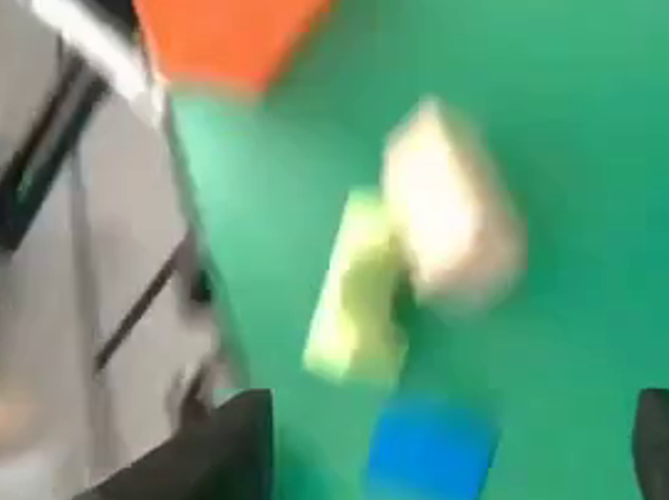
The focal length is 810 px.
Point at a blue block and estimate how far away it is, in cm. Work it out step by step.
Location: (432, 449)
Endpoints: (374, 435), (488, 470)
Apparent span = √((488 - 374)² + (470 - 435)²) = 119 px
Physical span ≈ 4.1 cm
Depth = focal length × physical span / apparent span = 810 × 4.1 / 119 = 27.9 cm
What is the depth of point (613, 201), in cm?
26.1
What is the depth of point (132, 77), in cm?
55.3
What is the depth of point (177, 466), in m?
0.080
